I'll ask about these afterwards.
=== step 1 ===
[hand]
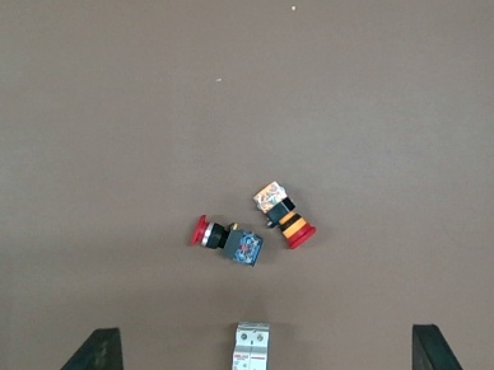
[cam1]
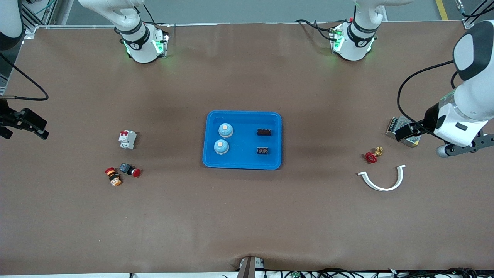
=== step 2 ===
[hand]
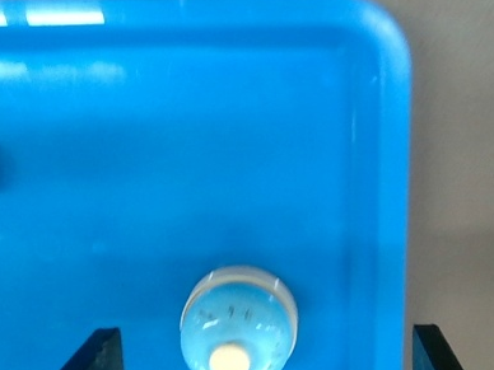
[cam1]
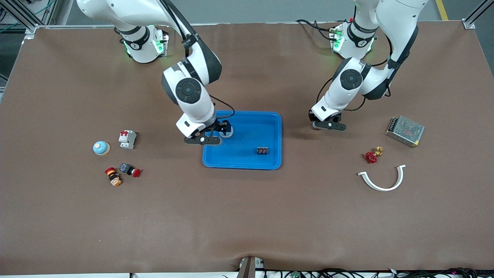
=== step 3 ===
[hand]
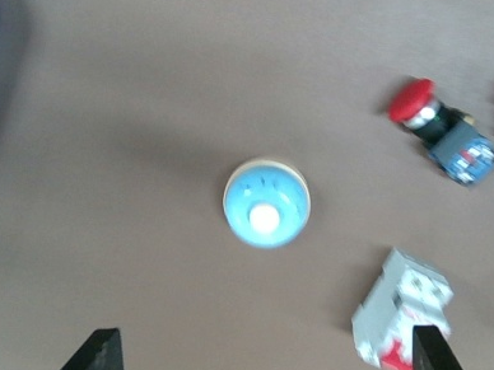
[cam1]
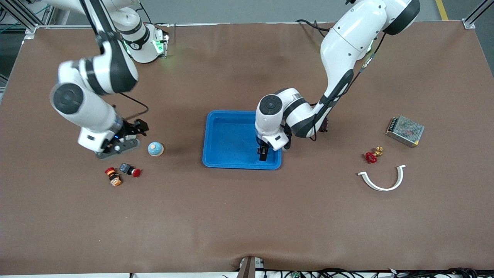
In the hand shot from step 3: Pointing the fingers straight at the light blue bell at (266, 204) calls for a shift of 10 mm left and 8 mm up.
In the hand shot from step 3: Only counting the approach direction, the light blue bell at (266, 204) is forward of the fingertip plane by 169 mm.
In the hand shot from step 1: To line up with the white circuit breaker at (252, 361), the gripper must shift left.
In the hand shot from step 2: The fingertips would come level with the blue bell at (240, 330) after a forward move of 77 mm.
